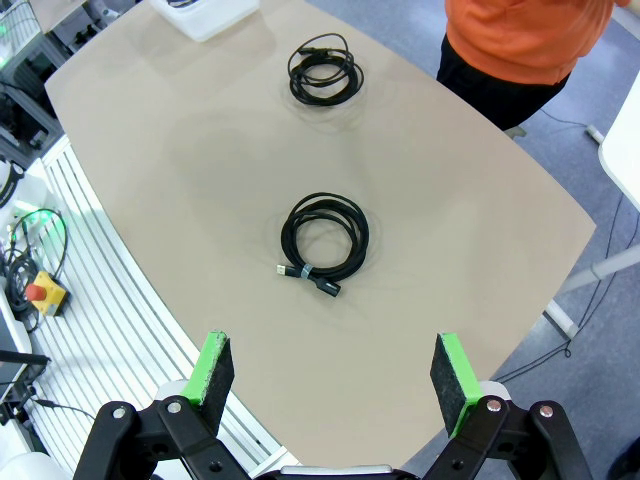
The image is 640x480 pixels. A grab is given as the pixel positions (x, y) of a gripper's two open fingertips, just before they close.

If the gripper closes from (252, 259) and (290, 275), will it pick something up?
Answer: No

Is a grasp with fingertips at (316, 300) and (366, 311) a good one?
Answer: No

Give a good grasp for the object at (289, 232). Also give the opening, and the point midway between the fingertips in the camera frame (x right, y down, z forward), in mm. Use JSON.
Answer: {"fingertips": [[342, 238], [374, 229]], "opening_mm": 48, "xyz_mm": [53, -20, 522]}

